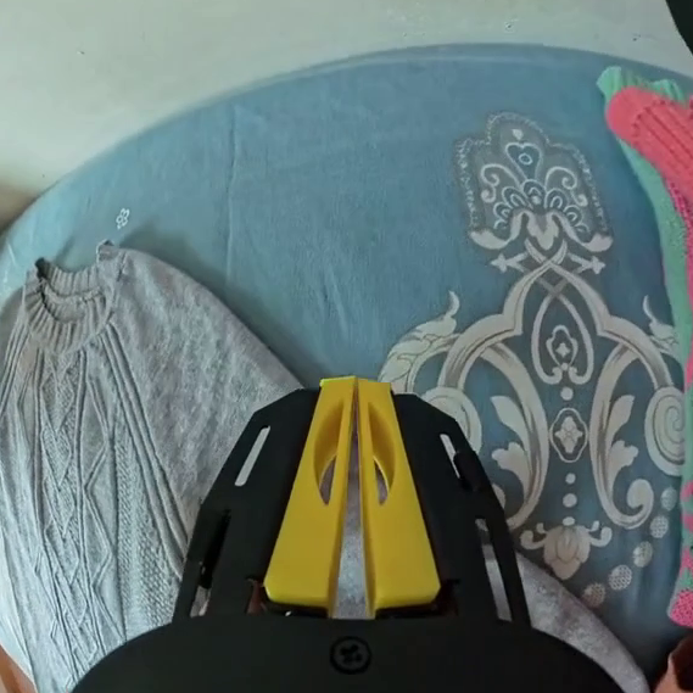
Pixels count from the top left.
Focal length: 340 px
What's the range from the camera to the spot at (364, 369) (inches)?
Around 13 inches.
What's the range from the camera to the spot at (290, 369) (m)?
0.35 meters.
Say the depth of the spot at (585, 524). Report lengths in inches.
Roughly 10 inches from the viewpoint.
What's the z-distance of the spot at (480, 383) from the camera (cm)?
It's about 30 centimeters away.
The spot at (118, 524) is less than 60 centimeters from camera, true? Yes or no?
yes
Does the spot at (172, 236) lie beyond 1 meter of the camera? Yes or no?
no
